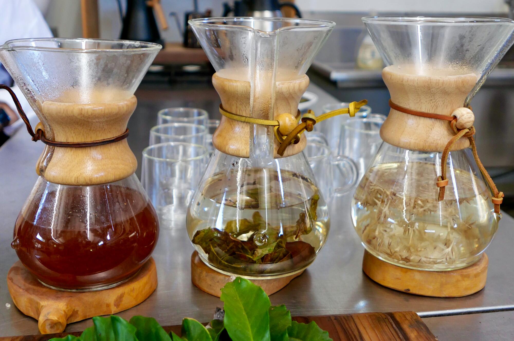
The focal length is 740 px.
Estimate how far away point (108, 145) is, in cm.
61.8
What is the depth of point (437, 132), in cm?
64.6
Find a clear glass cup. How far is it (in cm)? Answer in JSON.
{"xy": [172, 179], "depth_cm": 84.2}
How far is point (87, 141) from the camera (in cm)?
60.6
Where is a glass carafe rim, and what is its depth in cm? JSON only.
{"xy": [233, 19], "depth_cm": 67.0}
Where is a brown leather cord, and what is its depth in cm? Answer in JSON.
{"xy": [446, 151], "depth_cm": 63.1}
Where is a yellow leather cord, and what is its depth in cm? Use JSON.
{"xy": [299, 128], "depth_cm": 60.2}
